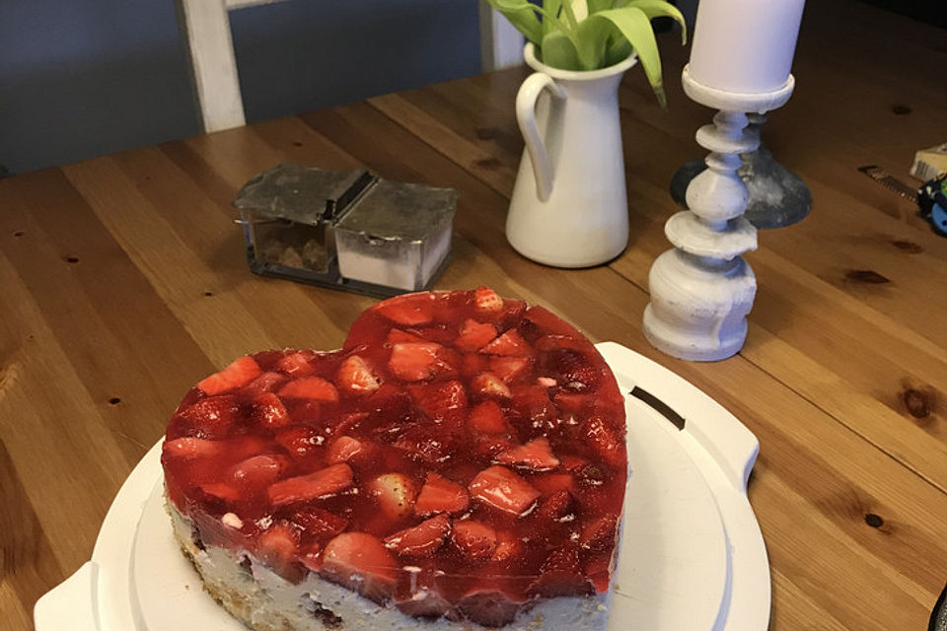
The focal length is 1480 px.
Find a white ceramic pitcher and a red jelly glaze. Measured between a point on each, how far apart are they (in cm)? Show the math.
White ceramic pitcher: at (569, 168), depth ≈ 103.4 cm
Red jelly glaze: at (418, 450), depth ≈ 81.1 cm
Offset across the image ≈ 20.1 cm
Depth offset = 103.4 - 81.1 = 22.3 cm
Straight-line distance = sqrt(offset across the image^2 + depth offset^2) = sqrt(20.1^2 + 22.3^2) = 30.0 cm
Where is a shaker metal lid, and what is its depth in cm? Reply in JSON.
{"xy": [296, 191], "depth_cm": 103.4}
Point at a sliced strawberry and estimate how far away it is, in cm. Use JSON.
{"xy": [311, 485], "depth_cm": 78.7}
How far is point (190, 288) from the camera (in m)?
1.056
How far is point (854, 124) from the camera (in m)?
1.275
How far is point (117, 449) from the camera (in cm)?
92.0
